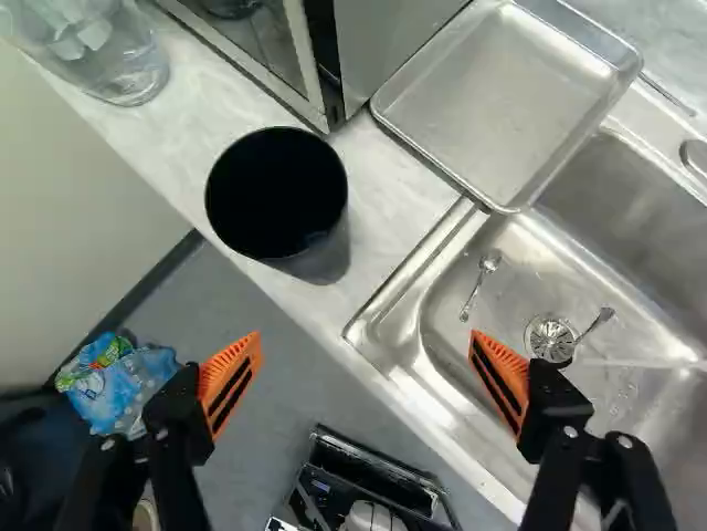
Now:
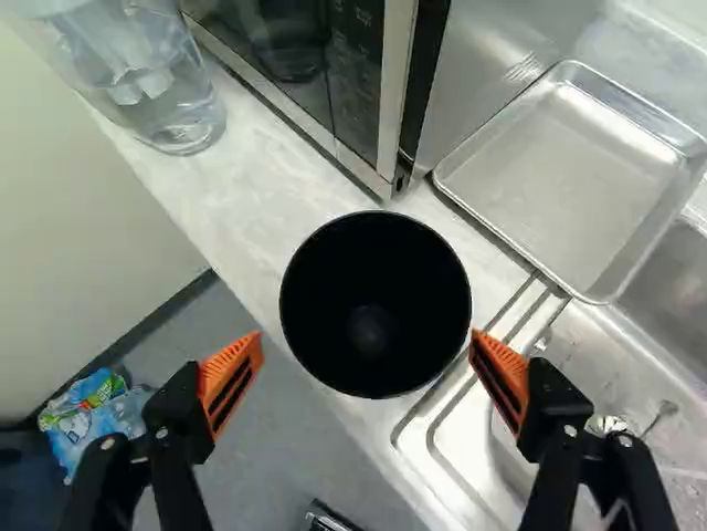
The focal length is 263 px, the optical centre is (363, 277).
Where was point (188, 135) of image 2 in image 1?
[136, 85]
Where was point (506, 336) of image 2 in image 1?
[437, 247]
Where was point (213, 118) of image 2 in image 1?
[157, 65]
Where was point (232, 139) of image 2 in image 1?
[179, 84]
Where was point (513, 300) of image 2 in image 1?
[444, 217]
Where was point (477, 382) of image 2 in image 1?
[412, 286]
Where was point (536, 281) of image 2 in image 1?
[466, 200]
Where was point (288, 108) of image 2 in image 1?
[227, 48]
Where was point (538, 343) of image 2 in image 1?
[464, 251]
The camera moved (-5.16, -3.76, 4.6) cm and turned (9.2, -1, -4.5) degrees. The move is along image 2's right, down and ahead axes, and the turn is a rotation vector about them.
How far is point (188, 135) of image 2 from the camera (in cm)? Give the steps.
Match in image 1: (136, 85)
Lens distortion: too large to triangulate
Depth by eye ≈ 32.3 cm
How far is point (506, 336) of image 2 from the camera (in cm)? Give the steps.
Match in image 1: (437, 247)
Lens distortion: small
Corrected for the turn = (437, 247) rotated by (-9.2, 1, 4.5) degrees = (442, 295)
Shift in x = 442 - 506 = -64 px
Pixels from centre = 442 - 363 = 79 px
Depth = (focal length × move right - pixels from centre × move ahead) / shift = (263 × (-5.16) - 79 × 4.6) / (-64) = (-1357.08 - 363.4) / (-64) = -1720.48 / (-64) = 26.9 cm
